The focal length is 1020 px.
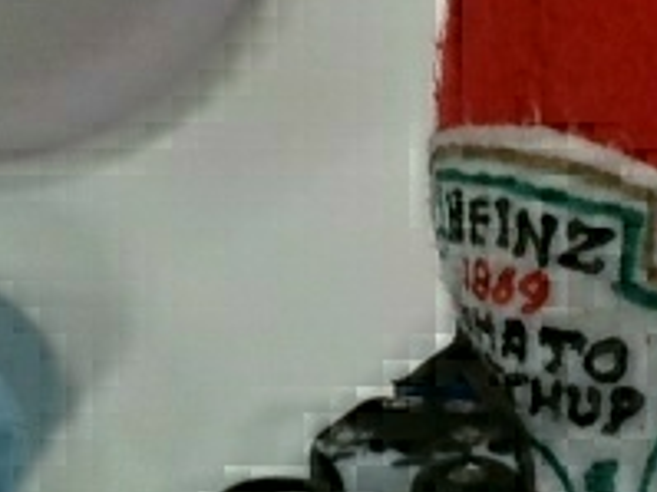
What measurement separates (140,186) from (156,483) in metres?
0.106

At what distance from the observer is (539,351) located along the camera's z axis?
0.131 m

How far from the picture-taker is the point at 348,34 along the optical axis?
1.248 ft

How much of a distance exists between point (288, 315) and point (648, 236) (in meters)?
0.259

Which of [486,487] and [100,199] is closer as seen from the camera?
[486,487]

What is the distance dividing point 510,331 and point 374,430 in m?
0.023

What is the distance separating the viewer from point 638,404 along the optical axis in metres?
0.132

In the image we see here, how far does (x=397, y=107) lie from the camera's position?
0.376 meters

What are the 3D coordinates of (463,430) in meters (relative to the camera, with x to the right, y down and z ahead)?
(0.016, 0.022, 0.122)

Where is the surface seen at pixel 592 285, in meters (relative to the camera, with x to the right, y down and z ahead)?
(0.033, 0.005, 0.126)

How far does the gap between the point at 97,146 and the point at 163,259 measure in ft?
0.159

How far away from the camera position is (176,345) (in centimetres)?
37.9

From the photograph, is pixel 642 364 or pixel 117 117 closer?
pixel 642 364

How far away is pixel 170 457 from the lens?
375 mm

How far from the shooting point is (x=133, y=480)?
0.376 meters

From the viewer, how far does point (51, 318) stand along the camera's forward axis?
38.5 cm

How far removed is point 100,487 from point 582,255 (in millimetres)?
288

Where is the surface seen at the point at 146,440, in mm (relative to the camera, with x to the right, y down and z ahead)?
(-63, 68, 377)

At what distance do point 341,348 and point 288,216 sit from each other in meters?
0.052

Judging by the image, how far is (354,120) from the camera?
14.86 inches
